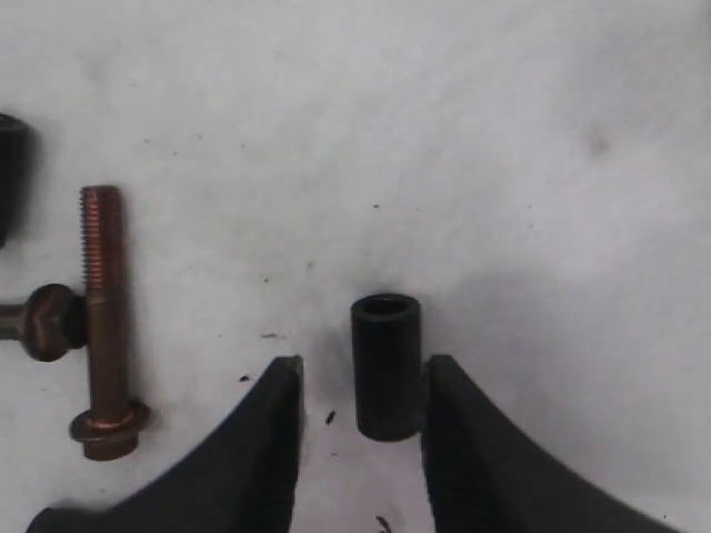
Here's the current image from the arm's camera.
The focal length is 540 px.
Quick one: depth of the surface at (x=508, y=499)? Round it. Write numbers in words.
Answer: Seven centimetres
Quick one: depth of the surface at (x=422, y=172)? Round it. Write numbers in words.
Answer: Fifteen centimetres
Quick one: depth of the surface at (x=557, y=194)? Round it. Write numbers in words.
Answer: Fourteen centimetres
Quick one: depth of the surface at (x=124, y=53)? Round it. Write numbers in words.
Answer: Fifteen centimetres
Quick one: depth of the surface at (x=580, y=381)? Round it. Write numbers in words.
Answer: Sixteen centimetres
